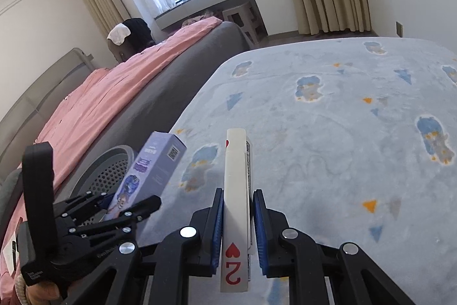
(1) Which side of the frame should the arm head for if it wants to avoid the lilac box at [156, 162]: right or left?
A) left
B) right
Solution: B
(2) Someone sharing the camera's viewpoint is told to glance toward the lilac box at [156, 162]. With 12 o'clock straight ahead, should they glance nearer 3 o'clock or 9 o'clock?
A) 3 o'clock
B) 9 o'clock
Solution: B
